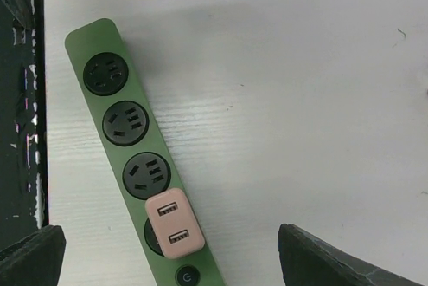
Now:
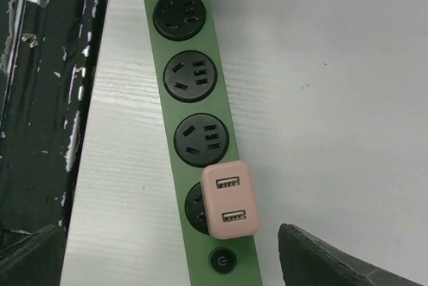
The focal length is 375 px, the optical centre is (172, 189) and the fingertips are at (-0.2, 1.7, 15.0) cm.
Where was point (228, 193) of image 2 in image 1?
[169, 218]
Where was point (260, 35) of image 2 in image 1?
[181, 73]
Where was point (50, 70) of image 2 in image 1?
[7, 143]
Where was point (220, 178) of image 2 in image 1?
[160, 207]
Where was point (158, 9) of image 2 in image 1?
[86, 72]
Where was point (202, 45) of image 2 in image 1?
[130, 94]
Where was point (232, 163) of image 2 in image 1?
[168, 191]
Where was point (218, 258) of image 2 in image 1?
[183, 276]
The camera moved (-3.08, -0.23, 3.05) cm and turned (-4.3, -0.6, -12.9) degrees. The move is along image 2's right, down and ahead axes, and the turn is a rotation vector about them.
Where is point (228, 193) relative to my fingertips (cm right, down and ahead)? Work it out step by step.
In image 1: (169, 218)
Lens distortion: small
Corrected for the turn = (169, 218) rotated by (4.3, 0.6, 12.9) degrees = (170, 189)
Disparity in x = 170 - 228 = -58 px
Pixels from centre = 170 - 172 = -2 px
Depth = (focal length · move right - pixels from centre · move ahead) / disparity = (375 · (-3.08) - (-2) · 3.05) / (-58) = (-1155 - (-6.1)) / (-58) = -1148.9 / (-58) = 19.8 cm
Right of the camera = (x - centre x) · depth / focal length = (228 - 172) · 19.8 / 375 = 3.0 cm
Down from the camera = (y - centre y) · depth / focal length = (193 - 189) · 19.8 / 375 = 0.2 cm
From the fingertips = (right, down, depth) - fingertips = (3.0, 0.2, 19.8) - (-0.2, 1.7, 15.0) = (3.2, -1.5, 4.8) cm
Between the fingers? no
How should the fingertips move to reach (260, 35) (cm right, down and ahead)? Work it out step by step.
In image 1: (181, 73)
Lens distortion: small
Corrected for the turn = (181, 73) rotated by (4.3, 0.6, 12.9) degrees = (215, 47)
Disparity in x = 215 - 260 = -45 px
Pixels from centre = 215 - 172 = 43 px
Depth = (focal length · move right - pixels from centre · move ahead) / disparity = (375 · (-3.08) - 43 · 3.05) / (-45) = (-1155 - 131.15) / (-45) = -1286.15 / (-45) = 28.6 cm
Right of the camera = (x - centre x) · depth / focal length = (260 - 172) · 28.6 / 375 = 6.7 cm
Down from the camera = (y - centre y) · depth / focal length = (35 - 189) · 28.6 / 375 = -11.7 cm
From the fingertips = (right, down, depth) - fingertips = (6.7, -11.7, 28.6) - (-0.2, 1.7, 15.0) = (6.9, -13.4, 13.6) cm
Between the fingers? no
